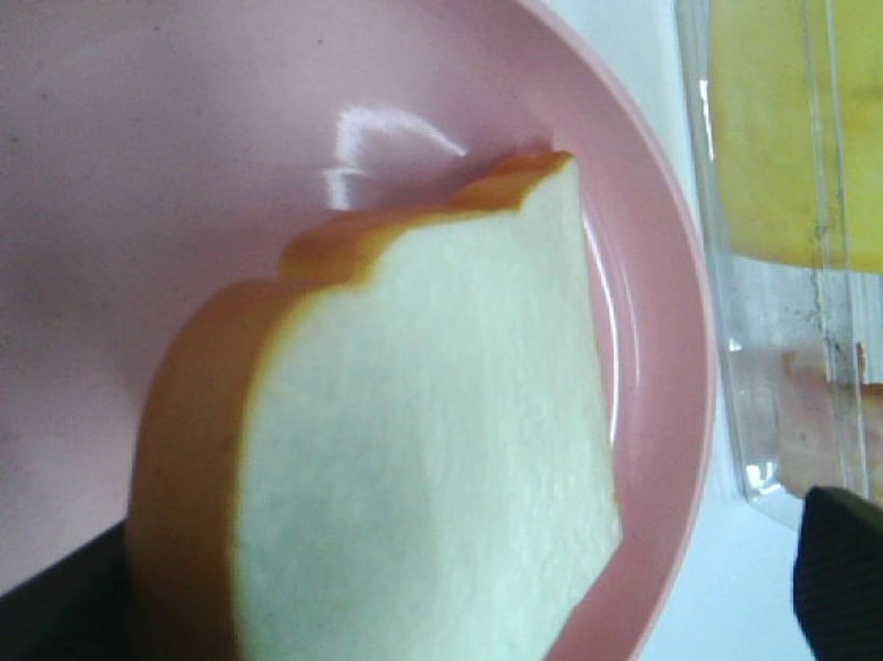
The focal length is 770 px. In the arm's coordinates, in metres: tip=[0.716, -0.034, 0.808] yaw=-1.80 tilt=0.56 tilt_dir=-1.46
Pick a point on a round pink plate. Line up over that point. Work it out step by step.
Round pink plate: at (380, 142)
Going straight down, the gripper lands at: (329, 421)
Error right in the image ~ 0.013 m
Error up in the image ~ 0.066 m
Image right, in the arm's axes = (cos(yaw), sin(yaw)) = (cos(-1.80), sin(-1.80)) = (-0.227, -0.974)
Image up, in the arm's axes = (-sin(yaw), cos(yaw)) = (0.974, -0.227)
Move = error right * image right + error up * image up = 0.013 * (-0.227, -0.974) + 0.066 * (0.974, -0.227) = (0.061, -0.028) m
Goal = tip + move = (0.716, -0.034) + (0.061, -0.028) = (0.777, -0.062) m
Distance to move = sqrt(0.061**2 + (-0.028)**2) = 0.067 m
Lined up already (within 0.02 m)? 0.067 >= 0.02, so no
